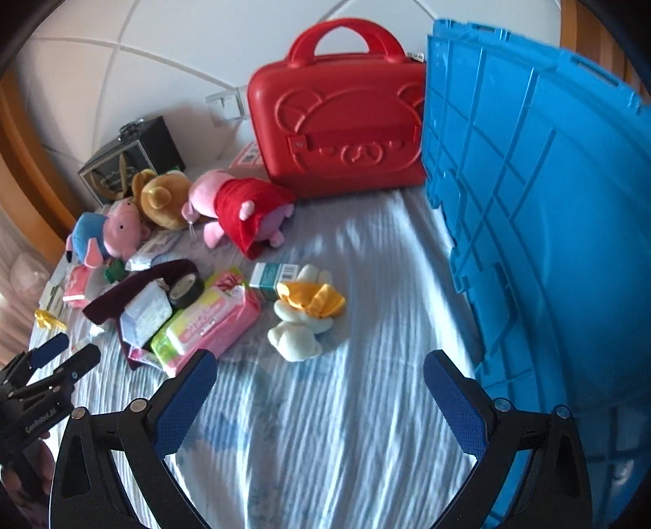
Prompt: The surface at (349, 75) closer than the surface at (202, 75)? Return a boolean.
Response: True

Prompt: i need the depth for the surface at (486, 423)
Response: Approximately 5.7 cm.

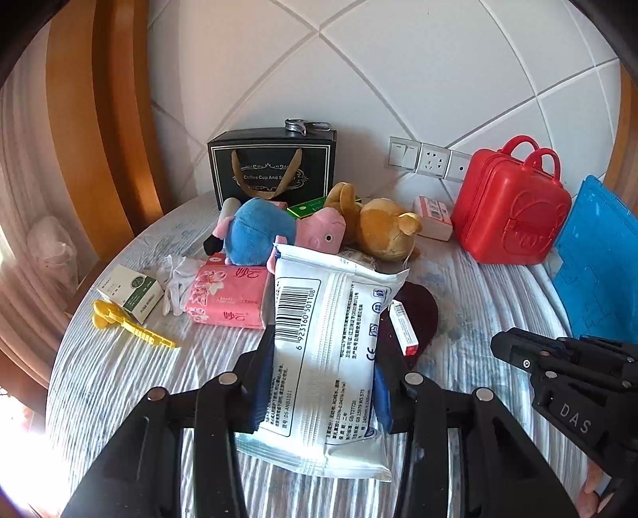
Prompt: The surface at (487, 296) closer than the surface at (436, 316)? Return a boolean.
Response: False

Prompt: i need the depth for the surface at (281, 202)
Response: Approximately 49.6 cm.

